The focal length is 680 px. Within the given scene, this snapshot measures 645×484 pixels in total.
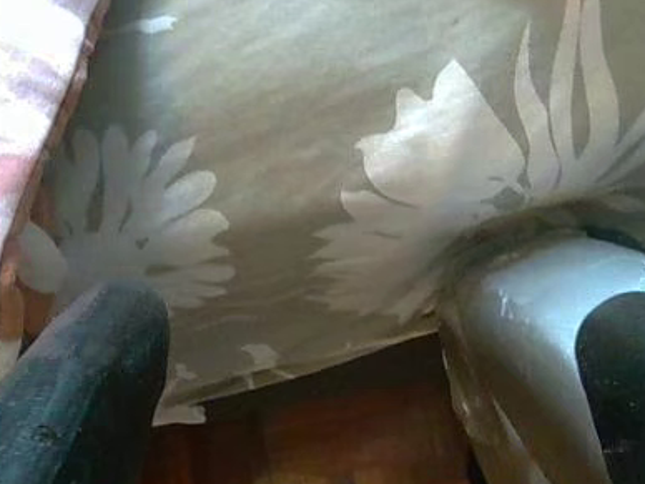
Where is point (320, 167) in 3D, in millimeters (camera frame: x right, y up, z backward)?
(-1, 24, -223)

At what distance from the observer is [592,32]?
211mm

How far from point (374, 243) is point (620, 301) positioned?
151mm

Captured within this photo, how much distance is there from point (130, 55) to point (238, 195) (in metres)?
0.056

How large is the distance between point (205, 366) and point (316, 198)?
142 millimetres

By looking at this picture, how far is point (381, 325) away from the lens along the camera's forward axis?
0.319m

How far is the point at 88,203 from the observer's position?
0.226 meters

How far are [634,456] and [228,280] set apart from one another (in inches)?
7.26

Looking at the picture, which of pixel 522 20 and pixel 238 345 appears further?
pixel 238 345

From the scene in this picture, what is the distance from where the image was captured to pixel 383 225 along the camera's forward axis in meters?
0.234

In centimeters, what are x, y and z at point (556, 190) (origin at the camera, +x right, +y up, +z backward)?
(8.1, 1.8, -23.5)

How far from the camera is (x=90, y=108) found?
220mm

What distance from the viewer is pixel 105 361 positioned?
7.5cm

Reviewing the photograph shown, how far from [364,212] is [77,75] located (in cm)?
9.9

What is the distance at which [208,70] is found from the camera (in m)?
0.218

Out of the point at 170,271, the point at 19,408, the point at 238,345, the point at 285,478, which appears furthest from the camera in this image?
the point at 285,478

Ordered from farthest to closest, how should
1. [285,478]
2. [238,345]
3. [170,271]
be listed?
[285,478]
[238,345]
[170,271]

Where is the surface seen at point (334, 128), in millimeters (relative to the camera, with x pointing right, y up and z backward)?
(4, 36, -220)

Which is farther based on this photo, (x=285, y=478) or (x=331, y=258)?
(x=285, y=478)

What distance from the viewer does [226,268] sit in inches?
9.66

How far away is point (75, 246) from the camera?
23.0 cm

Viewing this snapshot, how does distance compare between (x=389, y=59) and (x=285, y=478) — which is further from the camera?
(x=285, y=478)

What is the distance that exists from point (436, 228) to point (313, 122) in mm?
58
